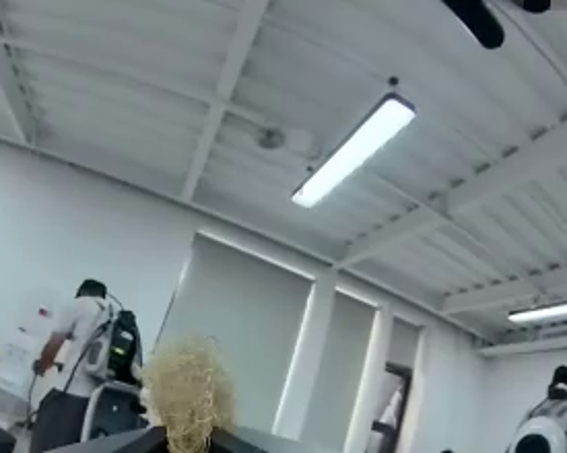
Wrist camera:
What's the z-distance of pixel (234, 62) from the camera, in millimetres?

About 1746 millimetres.

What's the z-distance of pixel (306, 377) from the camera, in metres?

About 3.278 metres.

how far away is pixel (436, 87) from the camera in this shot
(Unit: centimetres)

About 188.0 centimetres.

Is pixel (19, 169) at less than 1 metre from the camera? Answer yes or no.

No.

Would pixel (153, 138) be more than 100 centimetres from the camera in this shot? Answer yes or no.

Yes.

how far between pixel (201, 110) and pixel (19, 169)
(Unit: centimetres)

About 218.9 centimetres.

